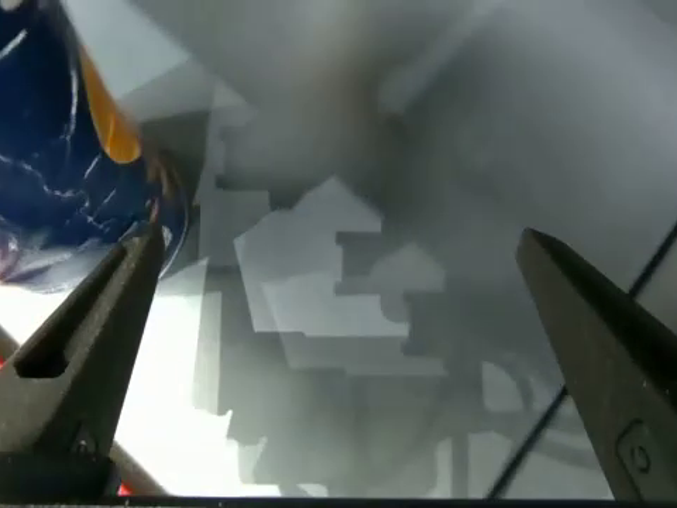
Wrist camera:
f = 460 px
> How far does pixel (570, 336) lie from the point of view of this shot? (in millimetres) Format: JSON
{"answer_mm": 99}
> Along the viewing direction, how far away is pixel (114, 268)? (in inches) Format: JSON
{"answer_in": 3.8}
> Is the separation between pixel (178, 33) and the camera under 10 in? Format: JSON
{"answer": true}
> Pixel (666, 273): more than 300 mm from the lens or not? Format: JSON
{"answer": false}
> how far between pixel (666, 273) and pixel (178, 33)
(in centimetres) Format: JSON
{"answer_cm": 23.5}
